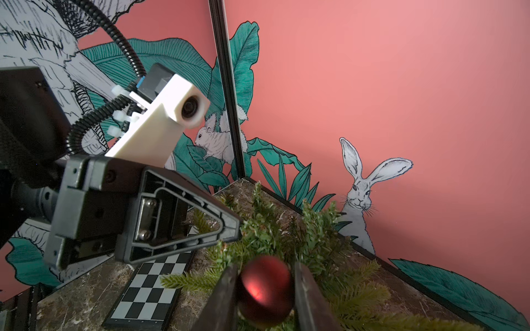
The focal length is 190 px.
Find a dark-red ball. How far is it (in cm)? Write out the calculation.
Position in the image: (265, 284)
Edge pixels: (238, 293), (294, 290)
Apparent span = sqrt((294 - 238)^2 + (293 - 290)^2) = 56 px
Actual span: about 2.3 cm
Depth = focal length * actual span / apparent span = 190 * 2.3 / 56 = 7.8 cm
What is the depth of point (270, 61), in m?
0.551
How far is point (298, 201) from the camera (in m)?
0.686
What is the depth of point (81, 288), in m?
0.500
